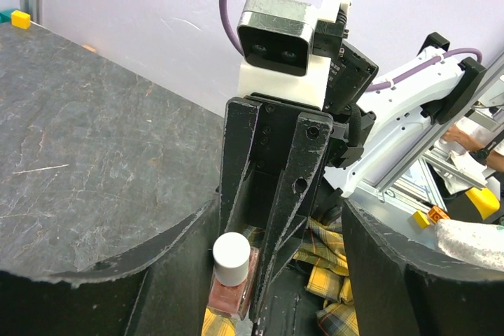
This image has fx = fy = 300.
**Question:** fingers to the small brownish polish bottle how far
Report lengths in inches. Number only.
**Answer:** 1.4

